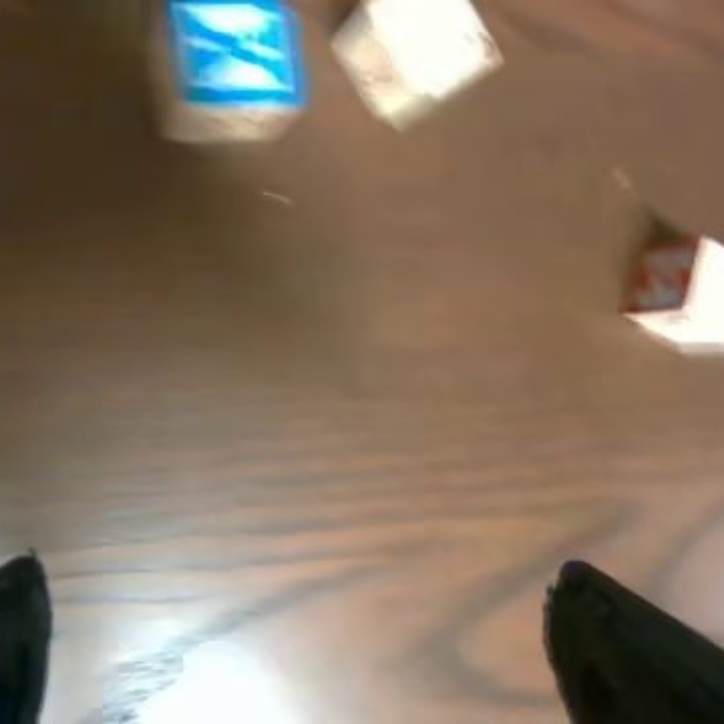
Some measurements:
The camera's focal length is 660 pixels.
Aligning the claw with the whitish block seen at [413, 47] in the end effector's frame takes 3.5cm to the right and 7.2cm up.
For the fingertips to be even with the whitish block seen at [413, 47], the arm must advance 14.8cm.
